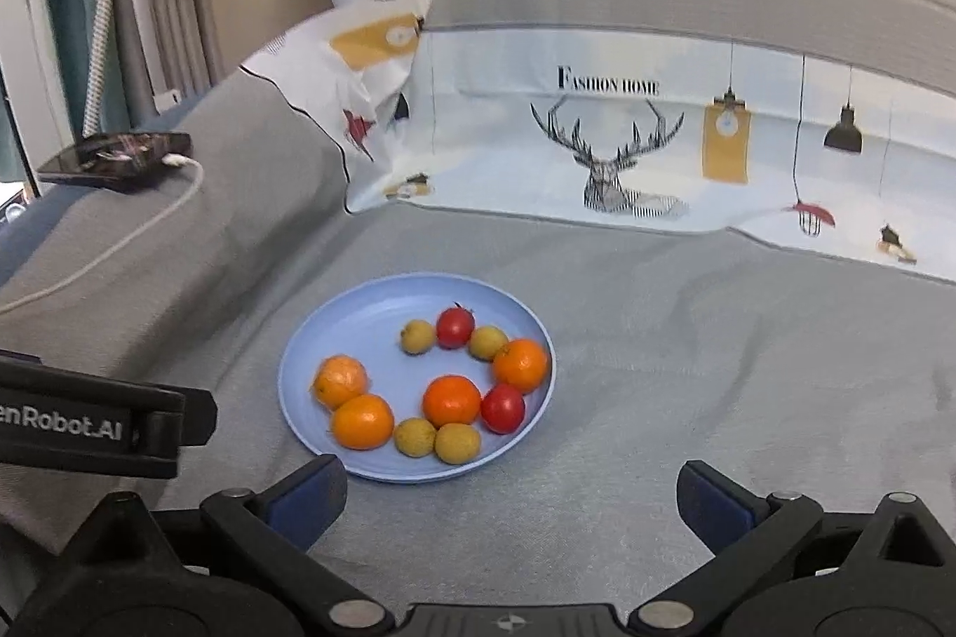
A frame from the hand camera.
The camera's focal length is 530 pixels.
Could a parallel gripper set to 40mm close around the red tomato at (x=504, y=407)? (Y/N)
Y

Find which of the yellow-green round fruit at (x=457, y=441) and the blue plate at (x=360, y=324) lies farther from the camera.
the blue plate

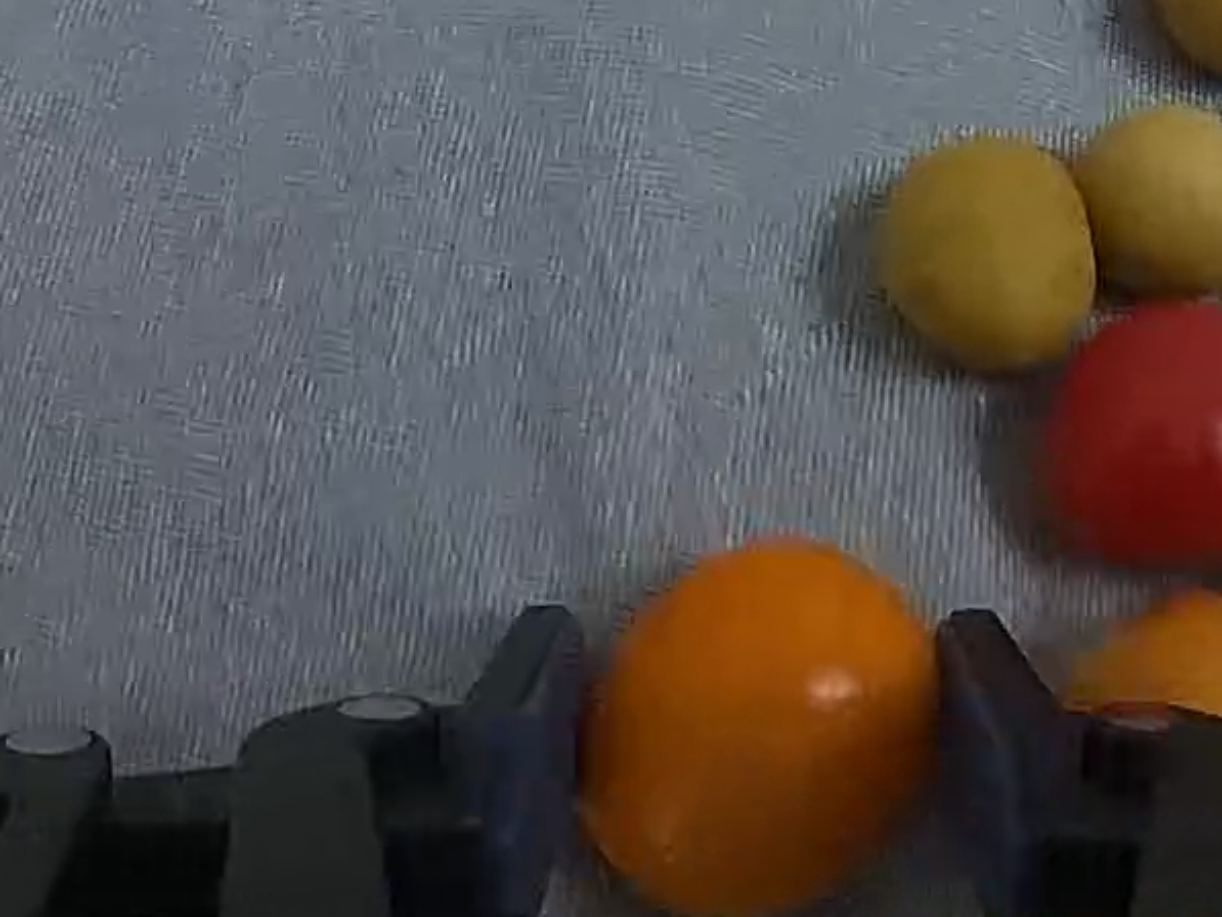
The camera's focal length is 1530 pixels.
Could a parallel gripper set to 50mm close around the bigger orange at (x=758, y=748)? (Y/N)
Y

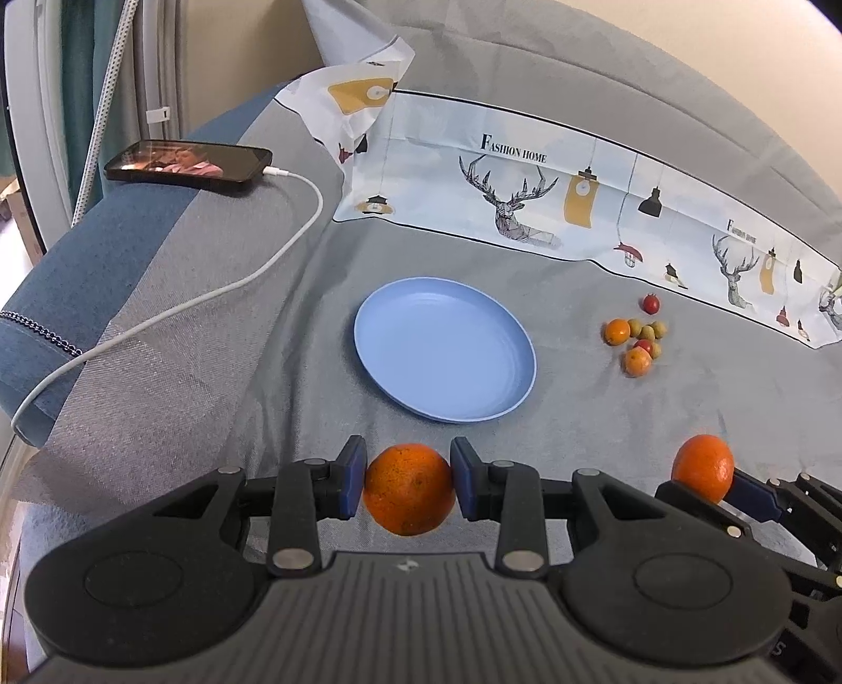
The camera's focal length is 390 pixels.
Could a parallel gripper set to 400mm close around the blue plate at (x=445, y=350)? (Y/N)
Y

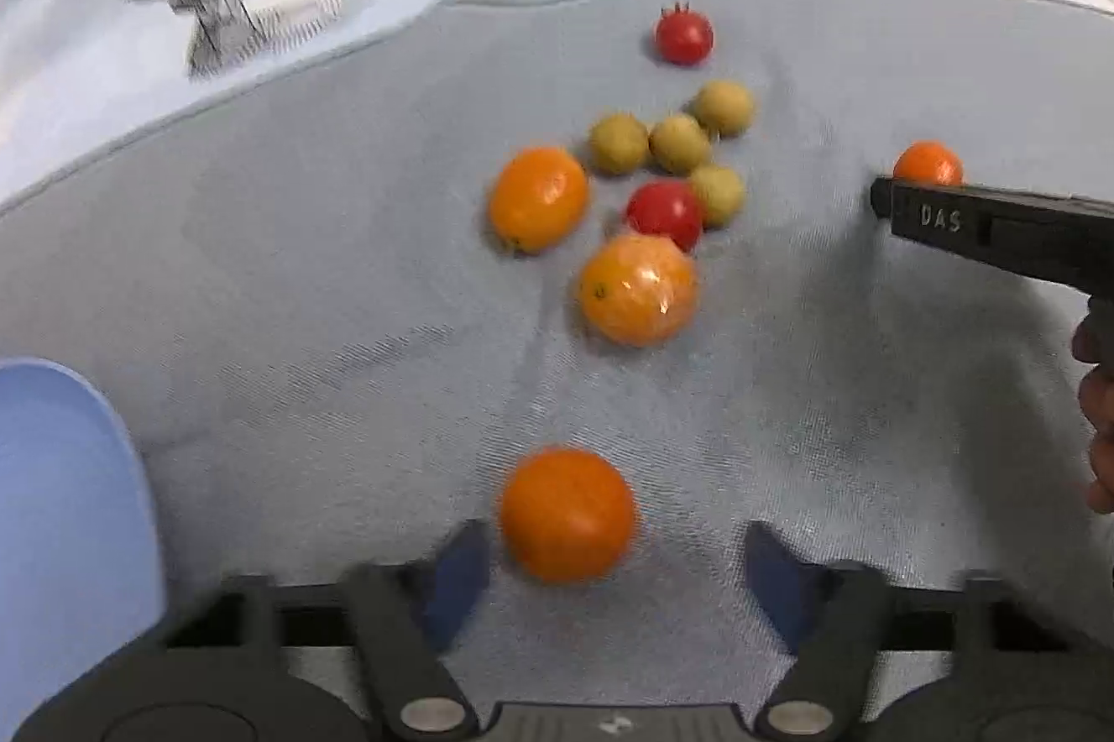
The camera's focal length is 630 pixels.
Could a parallel gripper set to 20mm close around the orange at (x=569, y=510)? (Y/N)
N

